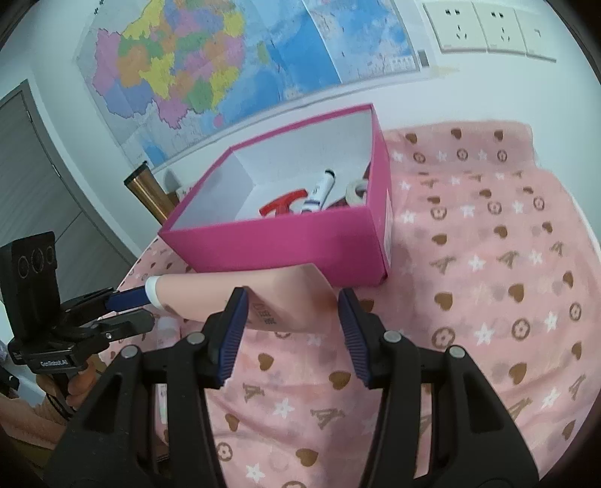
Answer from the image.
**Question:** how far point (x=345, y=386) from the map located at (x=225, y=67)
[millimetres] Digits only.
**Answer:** 511

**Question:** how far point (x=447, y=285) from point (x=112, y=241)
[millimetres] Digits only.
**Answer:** 1597

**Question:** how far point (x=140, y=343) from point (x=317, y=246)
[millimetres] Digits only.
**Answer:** 322

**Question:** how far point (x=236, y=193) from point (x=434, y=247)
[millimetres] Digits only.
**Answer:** 366

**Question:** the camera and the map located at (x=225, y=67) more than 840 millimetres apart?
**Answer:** nope

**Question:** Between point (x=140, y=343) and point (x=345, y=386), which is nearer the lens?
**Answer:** point (x=345, y=386)

